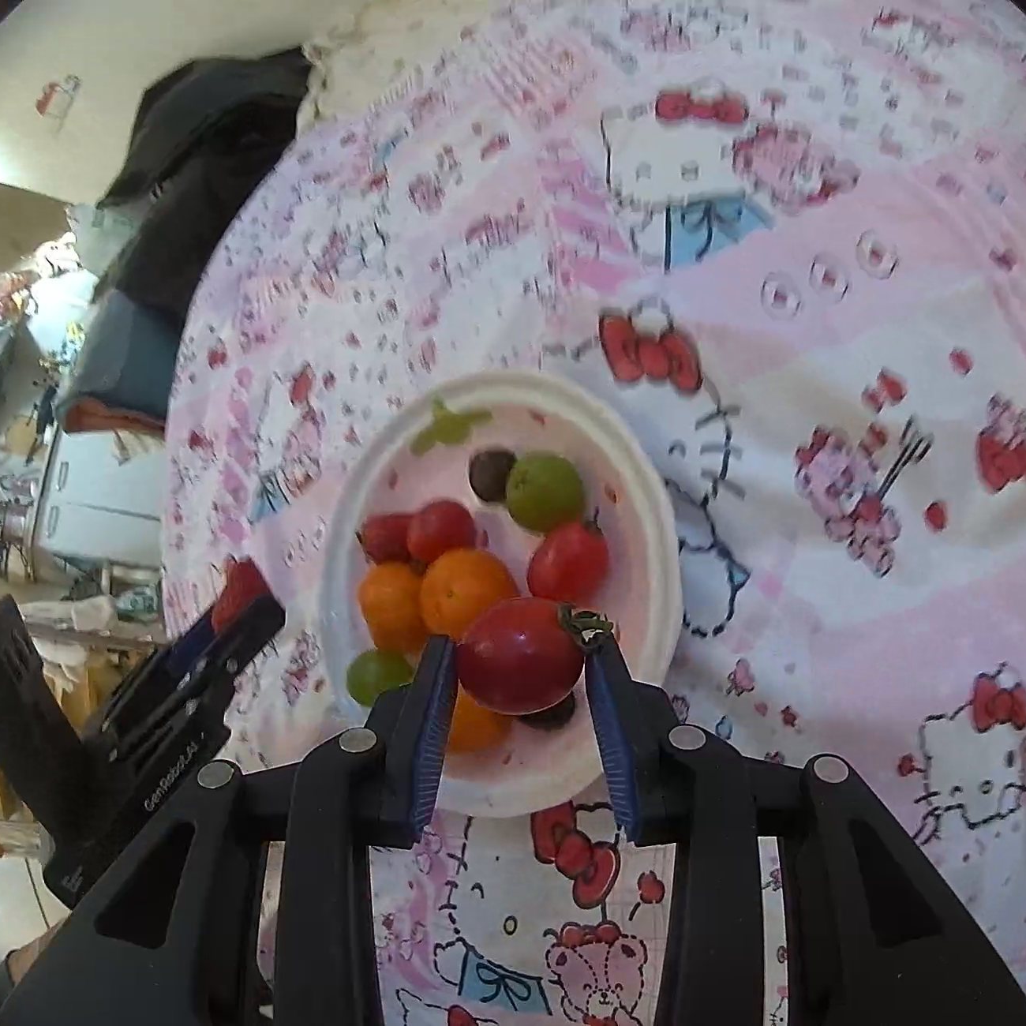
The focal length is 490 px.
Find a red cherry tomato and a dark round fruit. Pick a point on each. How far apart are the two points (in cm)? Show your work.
Red cherry tomato: at (443, 525), depth ≈ 21.5 cm
Dark round fruit: at (492, 465), depth ≈ 21.3 cm
Gap in the image plane ≈ 3.4 cm
Depth gap = 21.5 - 21.3 = 0.2 cm
Distance = sqrt(gap in the image plane^2 + depth gap^2) = sqrt(3.4^2 + 0.2^2) = 3.4 cm
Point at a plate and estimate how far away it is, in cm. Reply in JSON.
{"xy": [531, 771], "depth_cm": 17.8}
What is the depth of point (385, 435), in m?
0.247
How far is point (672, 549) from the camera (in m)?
0.152
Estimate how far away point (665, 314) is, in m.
0.165
